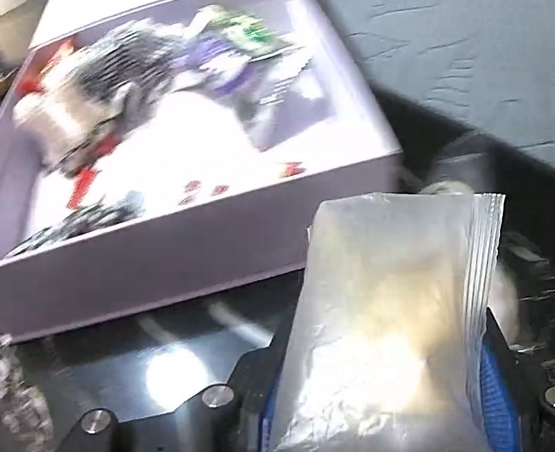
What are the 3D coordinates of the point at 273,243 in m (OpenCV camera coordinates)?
(-0.002, 0.008, 0.182)

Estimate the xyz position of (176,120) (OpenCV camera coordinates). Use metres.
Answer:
(-0.072, -0.070, 0.278)

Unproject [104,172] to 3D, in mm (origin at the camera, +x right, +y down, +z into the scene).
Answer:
(-109, -31, 246)

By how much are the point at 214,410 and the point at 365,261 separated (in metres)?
0.05

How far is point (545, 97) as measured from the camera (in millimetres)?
375

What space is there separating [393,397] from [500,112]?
1.415ft

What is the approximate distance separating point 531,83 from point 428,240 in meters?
0.39

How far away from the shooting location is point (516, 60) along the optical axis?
0.38 m

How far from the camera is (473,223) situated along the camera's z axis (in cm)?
10.7

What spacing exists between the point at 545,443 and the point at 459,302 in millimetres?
44

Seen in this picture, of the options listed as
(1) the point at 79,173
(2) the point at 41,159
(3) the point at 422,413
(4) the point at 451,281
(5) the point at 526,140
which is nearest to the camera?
(3) the point at 422,413

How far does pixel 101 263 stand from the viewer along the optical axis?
167 mm

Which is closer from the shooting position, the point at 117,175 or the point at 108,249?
the point at 108,249

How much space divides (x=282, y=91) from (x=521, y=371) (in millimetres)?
194

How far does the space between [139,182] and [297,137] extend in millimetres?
97

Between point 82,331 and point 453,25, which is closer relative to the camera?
point 82,331

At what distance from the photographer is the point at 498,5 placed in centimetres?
36.8

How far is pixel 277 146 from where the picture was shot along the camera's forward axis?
0.25 m

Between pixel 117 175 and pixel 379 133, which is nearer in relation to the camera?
pixel 379 133

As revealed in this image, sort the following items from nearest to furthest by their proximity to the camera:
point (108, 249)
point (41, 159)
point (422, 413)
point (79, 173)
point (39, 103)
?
point (422, 413)
point (108, 249)
point (39, 103)
point (79, 173)
point (41, 159)

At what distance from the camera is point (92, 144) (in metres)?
0.25

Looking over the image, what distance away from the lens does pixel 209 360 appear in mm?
180

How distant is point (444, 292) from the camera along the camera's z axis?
99 mm
